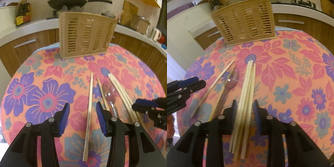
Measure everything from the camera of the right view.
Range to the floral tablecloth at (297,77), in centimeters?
14.2 cm
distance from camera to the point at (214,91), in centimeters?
17.5 cm
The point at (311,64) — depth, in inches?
5.7 in
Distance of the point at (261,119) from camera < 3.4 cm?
no
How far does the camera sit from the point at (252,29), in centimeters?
20.3 cm
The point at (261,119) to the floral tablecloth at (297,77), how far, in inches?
4.7 in
